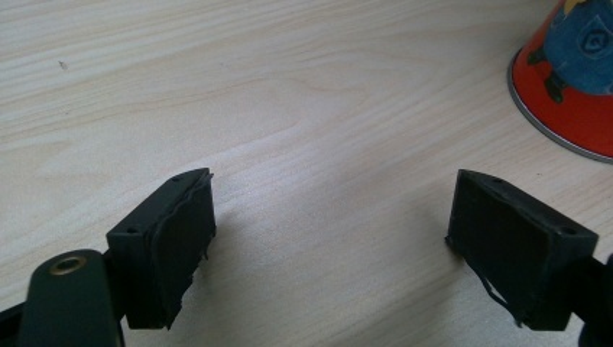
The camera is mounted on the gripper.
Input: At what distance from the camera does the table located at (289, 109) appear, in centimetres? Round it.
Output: 13
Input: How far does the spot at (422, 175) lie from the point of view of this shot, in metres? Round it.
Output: 0.11
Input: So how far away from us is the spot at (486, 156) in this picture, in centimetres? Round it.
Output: 12
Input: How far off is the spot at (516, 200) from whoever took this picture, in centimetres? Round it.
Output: 7
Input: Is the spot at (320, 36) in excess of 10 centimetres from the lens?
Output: Yes.
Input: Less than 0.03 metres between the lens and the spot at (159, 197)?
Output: No.
